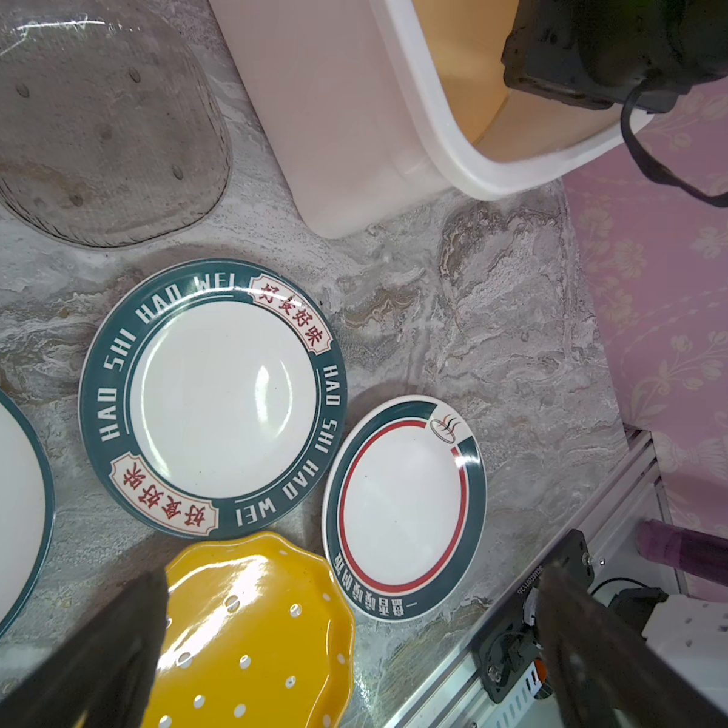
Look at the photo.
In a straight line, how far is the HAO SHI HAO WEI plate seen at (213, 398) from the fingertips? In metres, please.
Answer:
approx. 0.222 metres
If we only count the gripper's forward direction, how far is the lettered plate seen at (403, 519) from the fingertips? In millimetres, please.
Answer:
approx. 210 millimetres
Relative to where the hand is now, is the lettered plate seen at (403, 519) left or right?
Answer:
right
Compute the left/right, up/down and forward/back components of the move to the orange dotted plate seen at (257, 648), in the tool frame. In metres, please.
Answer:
left 0.070 metres; down 0.226 metres; forward 0.115 metres
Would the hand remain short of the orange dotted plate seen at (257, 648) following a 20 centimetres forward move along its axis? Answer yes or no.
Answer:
no
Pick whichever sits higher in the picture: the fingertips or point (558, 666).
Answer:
the fingertips
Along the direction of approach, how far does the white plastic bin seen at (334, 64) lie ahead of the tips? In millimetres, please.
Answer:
approx. 192 millimetres
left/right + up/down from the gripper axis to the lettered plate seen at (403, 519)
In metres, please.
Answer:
right 0.047 metres; down 0.205 metres
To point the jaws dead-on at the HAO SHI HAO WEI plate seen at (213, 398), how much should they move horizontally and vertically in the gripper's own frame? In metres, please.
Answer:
left 0.099 metres; down 0.068 metres
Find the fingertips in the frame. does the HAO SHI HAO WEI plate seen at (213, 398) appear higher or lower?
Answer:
higher
